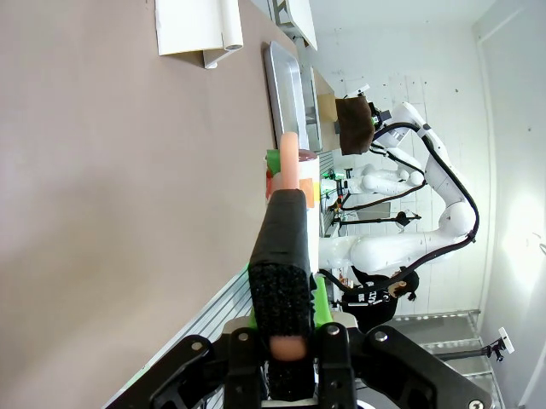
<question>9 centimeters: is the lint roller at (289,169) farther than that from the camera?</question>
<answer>yes</answer>
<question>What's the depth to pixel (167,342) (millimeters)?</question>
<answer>342 millimeters.</answer>
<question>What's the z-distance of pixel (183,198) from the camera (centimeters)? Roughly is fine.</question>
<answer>It's 39 centimeters away.</answer>
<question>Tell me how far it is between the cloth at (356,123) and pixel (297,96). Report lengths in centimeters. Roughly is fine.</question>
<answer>About 32 centimeters.</answer>
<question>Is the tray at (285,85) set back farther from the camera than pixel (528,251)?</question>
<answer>no</answer>
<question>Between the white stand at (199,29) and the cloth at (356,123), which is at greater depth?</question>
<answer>That's the cloth.</answer>
